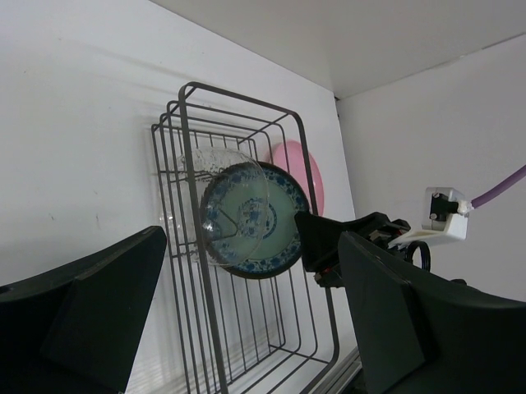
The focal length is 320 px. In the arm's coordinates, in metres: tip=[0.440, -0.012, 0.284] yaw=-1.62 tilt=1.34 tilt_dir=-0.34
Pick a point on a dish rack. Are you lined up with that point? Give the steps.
Dish rack: at (255, 336)
Spot straight below the gripper: (43, 270)
Offset right in the picture ≈ 0.320 m
Offset up in the picture ≈ -0.075 m
Picture right, in the arm's axes = (cos(yaw), sin(yaw)) = (cos(-1.62), sin(-1.62)) = (-0.049, -0.999)
Picture up, in the arm's axes = (-sin(yaw), cos(yaw)) = (0.999, -0.049)
Move = offset right · picture right + offset up · picture up = 0.320 · (-0.049, -0.999) + (-0.075) · (0.999, -0.049) = (-0.091, -0.316) m
Goal = tip + move = (0.440, -0.012) + (-0.091, -0.316) = (0.349, -0.328) m
Distance to move = √((-0.091)² + (-0.316)²) = 0.329 m
Lined up (within 0.02 m)? 0.329 ≥ 0.02, so no
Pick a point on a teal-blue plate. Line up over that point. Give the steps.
Teal-blue plate: at (278, 250)
Spot straight below the gripper: (43, 270)
Offset right in the picture ≈ 0.212 m
Offset up in the picture ≈ 0.036 m
Picture right, in the arm's axes = (cos(yaw), sin(yaw)) = (cos(-1.62), sin(-1.62)) = (-0.049, -0.999)
Picture up, in the arm's axes = (-sin(yaw), cos(yaw)) = (0.999, -0.049)
Move = offset right · picture right + offset up · picture up = 0.212 · (-0.049, -0.999) + 0.036 · (0.999, -0.049) = (0.026, -0.214) m
Goal = tip + move = (0.440, -0.012) + (0.026, -0.214) = (0.466, -0.226) m
Distance to move = √(0.026² + (-0.214)²) = 0.216 m
Already lined up (within 0.02 m)? 0.216 ≥ 0.02, so no
